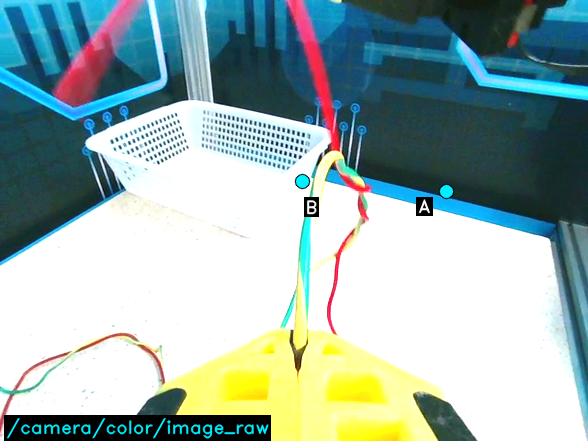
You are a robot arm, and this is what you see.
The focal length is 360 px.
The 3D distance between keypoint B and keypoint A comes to 275 mm.
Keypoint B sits 623 mm from the camera.
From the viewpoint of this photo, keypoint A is 670 mm away.
